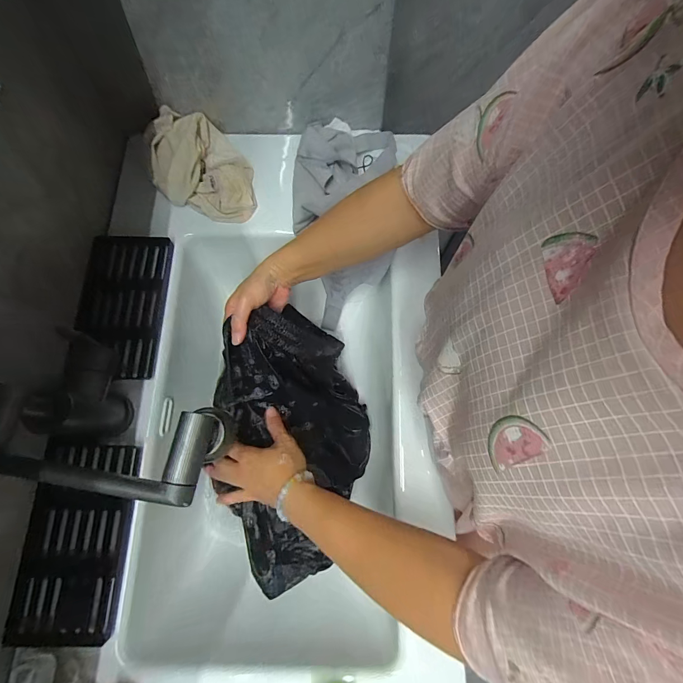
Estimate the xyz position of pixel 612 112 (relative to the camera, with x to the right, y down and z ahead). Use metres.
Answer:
(0.138, -0.117, 0.176)

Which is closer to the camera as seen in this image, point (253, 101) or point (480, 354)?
point (480, 354)

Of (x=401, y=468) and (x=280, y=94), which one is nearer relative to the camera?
(x=401, y=468)

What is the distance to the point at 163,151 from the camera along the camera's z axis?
500 millimetres

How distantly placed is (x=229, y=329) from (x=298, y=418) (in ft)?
0.50

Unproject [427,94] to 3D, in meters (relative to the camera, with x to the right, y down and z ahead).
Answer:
(0.145, -0.416, 0.580)

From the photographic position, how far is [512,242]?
0.21m

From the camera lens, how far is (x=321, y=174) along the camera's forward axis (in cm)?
49.1

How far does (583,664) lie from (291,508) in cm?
25.3

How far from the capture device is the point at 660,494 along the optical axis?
14.0 centimetres

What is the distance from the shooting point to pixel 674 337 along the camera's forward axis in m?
0.15

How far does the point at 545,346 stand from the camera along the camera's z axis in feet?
0.62

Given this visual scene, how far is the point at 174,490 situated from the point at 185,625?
0.949 feet

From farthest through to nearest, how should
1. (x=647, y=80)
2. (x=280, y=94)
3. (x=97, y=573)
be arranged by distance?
(x=280, y=94) > (x=97, y=573) > (x=647, y=80)

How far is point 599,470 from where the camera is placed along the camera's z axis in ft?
0.52

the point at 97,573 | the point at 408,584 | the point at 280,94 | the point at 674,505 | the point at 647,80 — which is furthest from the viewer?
the point at 280,94

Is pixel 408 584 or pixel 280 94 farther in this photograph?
pixel 280 94

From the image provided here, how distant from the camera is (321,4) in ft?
1.28

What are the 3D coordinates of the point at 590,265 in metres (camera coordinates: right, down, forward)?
(0.129, -0.039, 0.178)

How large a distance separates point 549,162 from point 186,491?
337 mm

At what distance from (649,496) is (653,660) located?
72 millimetres

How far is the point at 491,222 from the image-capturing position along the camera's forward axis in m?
0.25

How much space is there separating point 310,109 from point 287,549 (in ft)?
2.03
